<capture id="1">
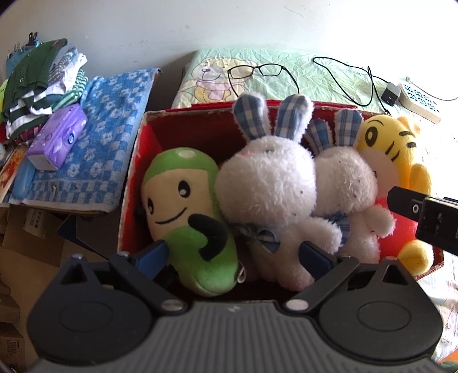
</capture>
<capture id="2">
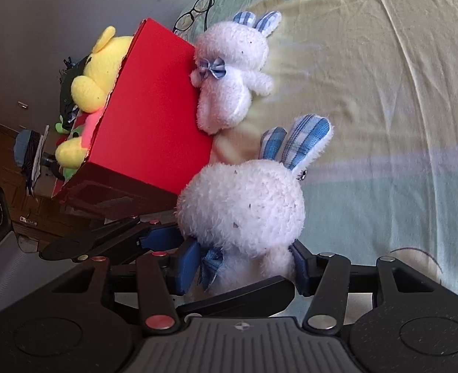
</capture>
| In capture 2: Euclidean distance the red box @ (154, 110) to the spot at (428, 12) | 10.8 in |
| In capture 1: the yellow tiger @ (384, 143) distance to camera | 6.2 in |
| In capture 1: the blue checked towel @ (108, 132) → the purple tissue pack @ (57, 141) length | 4.8 in |
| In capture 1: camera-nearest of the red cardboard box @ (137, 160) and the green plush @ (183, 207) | the green plush |
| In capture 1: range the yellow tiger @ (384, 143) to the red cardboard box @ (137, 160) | 8.9 in |
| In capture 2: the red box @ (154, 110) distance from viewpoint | 10.6 in |
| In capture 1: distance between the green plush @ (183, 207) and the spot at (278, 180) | 2.8 in |
